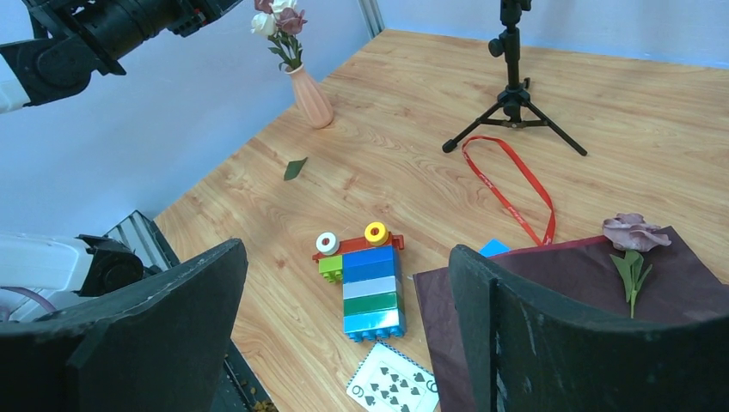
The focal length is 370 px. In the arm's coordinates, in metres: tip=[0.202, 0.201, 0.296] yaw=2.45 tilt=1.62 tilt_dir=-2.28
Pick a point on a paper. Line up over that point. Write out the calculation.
Paper: pixel (390, 386)
Where the gripper would land: below the image
Offset right in the image: about -0.060 m
Offset up in the image: about 0.032 m
Image right, in the arm's axes = (cos(yaw), sin(yaw)) = (cos(2.45), sin(2.45)) = (-0.770, 0.638)
Image up, in the arm's axes = (-sin(yaw), cos(yaw)) = (-0.638, -0.770)
Move = offset right * image right + offset up * image up = -0.060 * (-0.770, 0.638) + 0.032 * (-0.638, -0.770) = (0.026, -0.063) m
Target = tip + move = (0.202, 0.201) + (0.026, -0.063) = (0.228, 0.138) m
Length of the move = sqrt(0.026^2 + (-0.063)^2) = 0.068 m
Lined up to begin with (within 0.02 m)? 0.068 >= 0.02, so no
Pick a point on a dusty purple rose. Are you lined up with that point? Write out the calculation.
Dusty purple rose: pixel (626, 229)
Where the gripper would land: below the image
Offset right in the image: about 0.201 m
Offset up in the image: about 0.140 m
Image right, in the arm's axes = (cos(yaw), sin(yaw)) = (cos(2.45), sin(2.45)) = (-0.770, 0.638)
Image up, in the arm's axes = (-sin(yaw), cos(yaw)) = (-0.638, -0.770)
Move = offset right * image right + offset up * image up = 0.201 * (-0.770, 0.638) + 0.140 * (-0.638, -0.770) = (-0.244, 0.020) m
Target = tip + move = (0.202, 0.201) + (-0.244, 0.020) = (-0.042, 0.221) m
Length of the move = sqrt((-0.244)^2 + 0.020^2) = 0.245 m
Lined up (within 0.02 m)? 0.245 >= 0.02, so no
